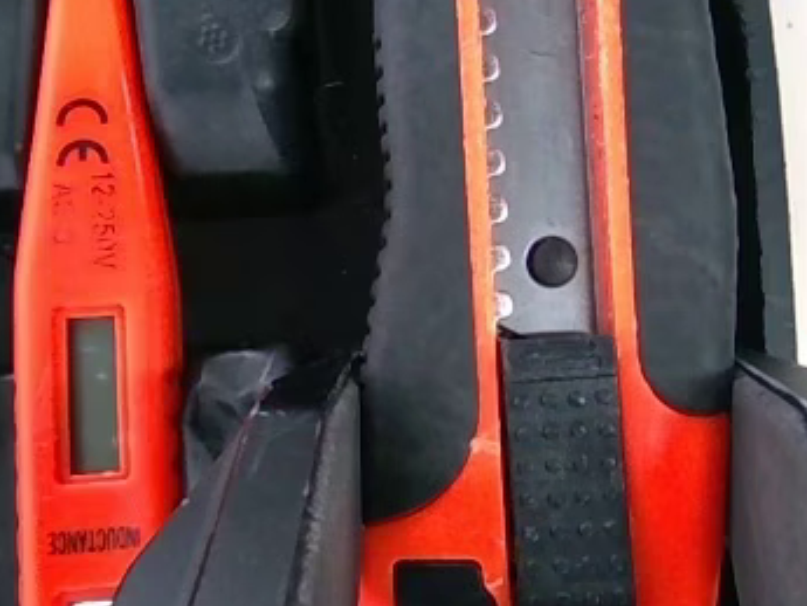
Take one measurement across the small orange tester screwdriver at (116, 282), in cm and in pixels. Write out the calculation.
Real size ≈ 1.7 cm
Opposite edges: (14, 284), (175, 282)
Size in pixels = √((175 − 14)² + (284 − 282)²) = 161 px
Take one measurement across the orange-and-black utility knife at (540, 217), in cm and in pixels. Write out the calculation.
Real size ≈ 3.7 cm
Opposite edges: (389, 215), (732, 221)
Size in pixels = √((732 − 389)² + (221 − 215)²) = 343 px
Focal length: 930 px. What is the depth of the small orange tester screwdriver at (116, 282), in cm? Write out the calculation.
Depth = focal length × real size / size in pixels = 930 × 1.7 / 161 = 9.8 cm
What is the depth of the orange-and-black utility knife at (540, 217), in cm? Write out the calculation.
Depth = focal length × real size / size in pixels = 930 × 3.7 / 343 = 10.0 cm
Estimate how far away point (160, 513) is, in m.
0.096
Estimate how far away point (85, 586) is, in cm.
9.5
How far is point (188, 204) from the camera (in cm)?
11.2
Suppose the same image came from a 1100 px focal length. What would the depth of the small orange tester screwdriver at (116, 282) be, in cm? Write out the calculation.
Depth = focal length × real size / size in pixels = 1100 × 1.7 / 161 = 11.6 cm
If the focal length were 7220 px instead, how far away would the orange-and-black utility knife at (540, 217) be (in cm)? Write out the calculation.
Depth = focal length × real size / size in pixels = 7220 × 3.7 / 343 = 77.9 cm
